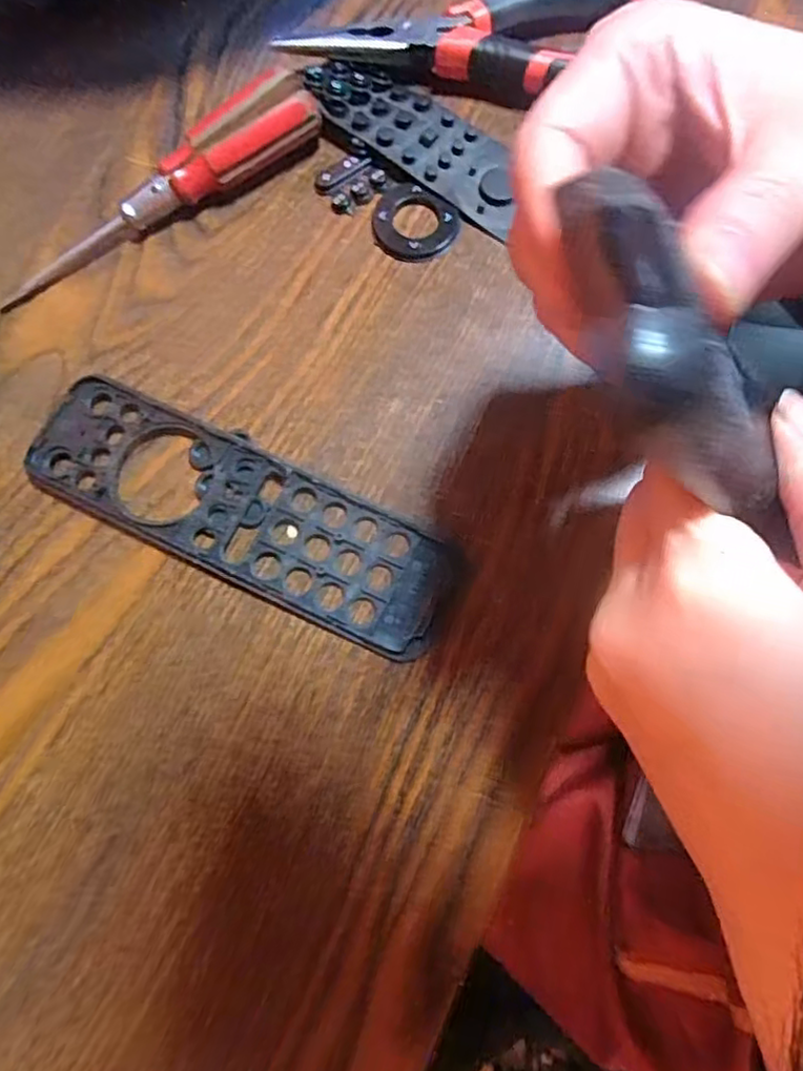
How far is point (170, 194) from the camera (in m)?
0.242
